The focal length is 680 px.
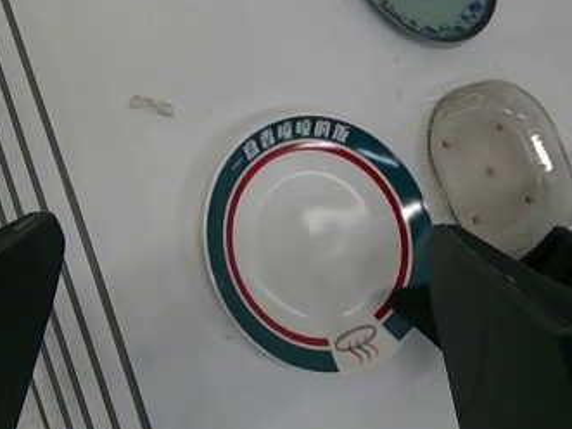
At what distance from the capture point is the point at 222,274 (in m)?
0.434

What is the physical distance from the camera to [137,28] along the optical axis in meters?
0.456

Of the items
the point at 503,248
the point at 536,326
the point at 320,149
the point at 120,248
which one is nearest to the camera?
the point at 536,326

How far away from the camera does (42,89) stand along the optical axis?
0.419 m

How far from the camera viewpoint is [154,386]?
414 millimetres

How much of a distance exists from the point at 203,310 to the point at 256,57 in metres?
0.186

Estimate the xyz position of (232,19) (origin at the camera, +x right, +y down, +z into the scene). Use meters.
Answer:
(-0.040, -0.143, 0.490)

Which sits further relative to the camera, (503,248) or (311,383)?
(503,248)

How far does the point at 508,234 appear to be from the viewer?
55.6cm

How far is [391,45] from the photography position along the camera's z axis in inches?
21.57

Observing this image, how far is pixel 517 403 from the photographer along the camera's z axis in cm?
10.0

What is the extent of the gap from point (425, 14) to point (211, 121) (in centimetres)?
22.4

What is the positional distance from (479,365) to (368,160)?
0.394m

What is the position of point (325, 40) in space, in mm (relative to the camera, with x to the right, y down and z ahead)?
(31, -135, 521)

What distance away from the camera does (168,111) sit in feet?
1.487

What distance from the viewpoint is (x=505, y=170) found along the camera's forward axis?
571mm

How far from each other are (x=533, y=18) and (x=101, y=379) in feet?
1.630

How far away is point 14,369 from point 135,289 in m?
0.296

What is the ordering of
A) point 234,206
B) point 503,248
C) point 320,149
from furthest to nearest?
point 503,248, point 320,149, point 234,206

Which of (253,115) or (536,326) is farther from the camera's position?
(253,115)

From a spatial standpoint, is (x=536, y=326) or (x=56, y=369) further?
(x=56, y=369)

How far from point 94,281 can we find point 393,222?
22.2 centimetres

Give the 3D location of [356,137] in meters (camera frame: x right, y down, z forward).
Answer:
(0.052, -0.057, 0.498)
